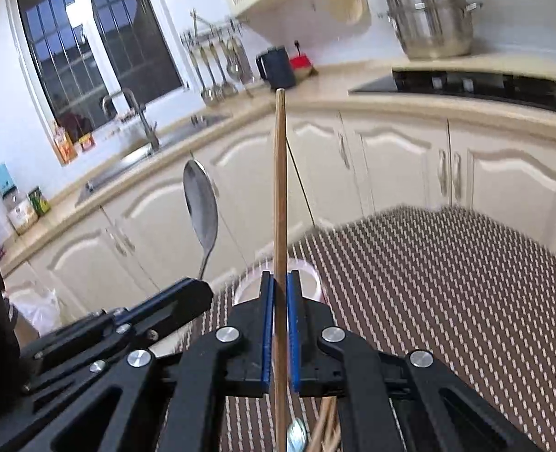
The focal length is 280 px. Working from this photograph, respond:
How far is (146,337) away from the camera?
109mm

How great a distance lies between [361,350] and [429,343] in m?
0.241

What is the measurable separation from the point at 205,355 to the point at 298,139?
1196mm

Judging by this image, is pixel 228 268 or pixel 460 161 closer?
pixel 460 161

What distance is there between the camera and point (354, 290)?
35.0cm

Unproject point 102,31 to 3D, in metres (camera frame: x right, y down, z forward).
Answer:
(-1.025, -1.098, 1.115)

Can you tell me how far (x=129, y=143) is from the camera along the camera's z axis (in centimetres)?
139.0

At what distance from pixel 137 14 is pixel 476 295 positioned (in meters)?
1.925

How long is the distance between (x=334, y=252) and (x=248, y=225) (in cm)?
92.8

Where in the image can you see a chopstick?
(280,182)

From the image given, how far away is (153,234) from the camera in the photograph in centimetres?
107.5

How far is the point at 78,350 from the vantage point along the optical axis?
0.112 meters

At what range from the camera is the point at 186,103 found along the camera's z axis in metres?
1.495

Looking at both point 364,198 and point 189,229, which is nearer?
point 364,198

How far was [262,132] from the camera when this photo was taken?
1191mm

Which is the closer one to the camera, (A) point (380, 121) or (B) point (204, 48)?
(A) point (380, 121)

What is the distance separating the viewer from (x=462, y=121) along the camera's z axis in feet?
1.749

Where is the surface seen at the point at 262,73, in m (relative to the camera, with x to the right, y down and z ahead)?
(-0.079, -0.762, 1.278)
